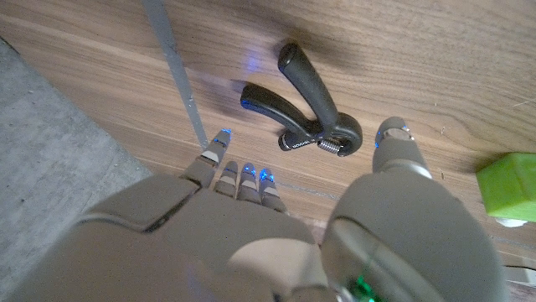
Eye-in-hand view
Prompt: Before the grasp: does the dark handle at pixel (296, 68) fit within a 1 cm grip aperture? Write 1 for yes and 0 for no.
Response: 0

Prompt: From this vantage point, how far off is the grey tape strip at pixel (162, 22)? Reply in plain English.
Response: The grey tape strip at pixel (162, 22) is at a depth of 16.2 cm.

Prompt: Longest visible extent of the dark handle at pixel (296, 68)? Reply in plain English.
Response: The length of the dark handle at pixel (296, 68) is about 8.5 cm.

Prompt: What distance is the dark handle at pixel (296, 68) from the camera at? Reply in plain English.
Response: The camera is separated from the dark handle at pixel (296, 68) by 14.7 cm.

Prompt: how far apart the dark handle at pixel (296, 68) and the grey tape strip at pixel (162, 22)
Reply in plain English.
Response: The segment joining the dark handle at pixel (296, 68) and the grey tape strip at pixel (162, 22) has a length of 12.4 cm.

